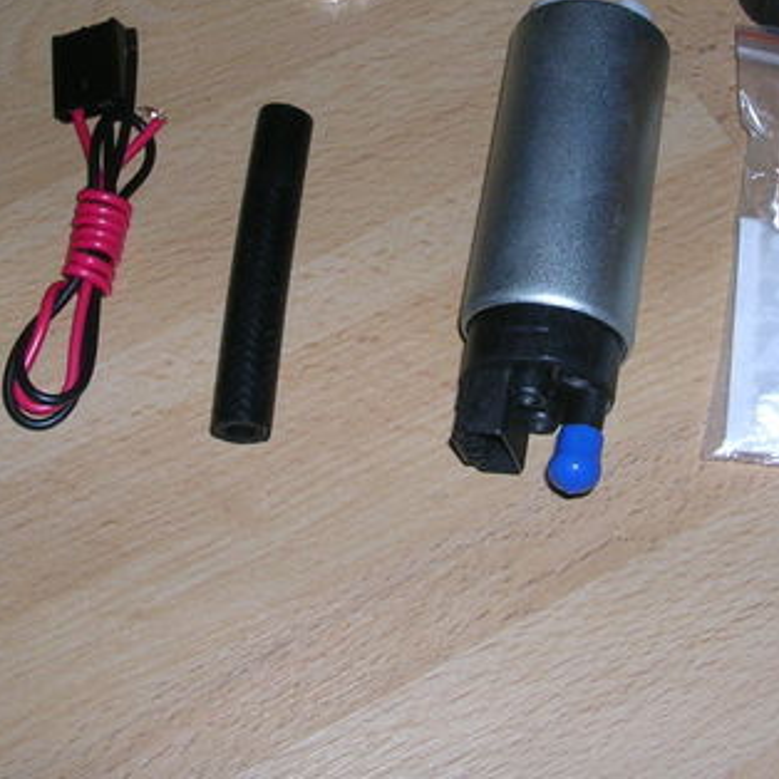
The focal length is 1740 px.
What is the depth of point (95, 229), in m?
0.410
